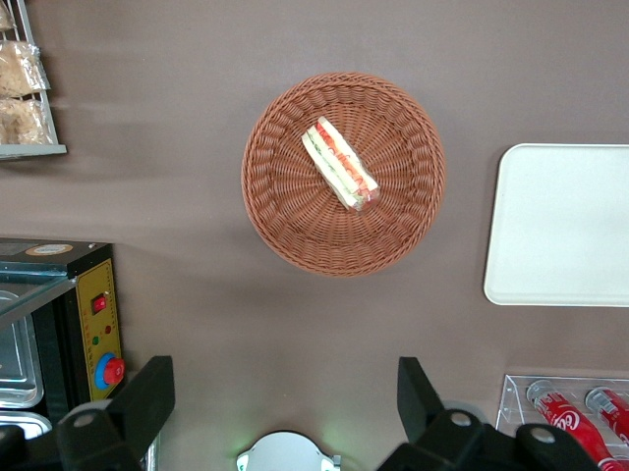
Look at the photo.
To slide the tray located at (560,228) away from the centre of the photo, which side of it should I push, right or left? left
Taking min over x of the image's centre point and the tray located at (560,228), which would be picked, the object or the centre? the centre
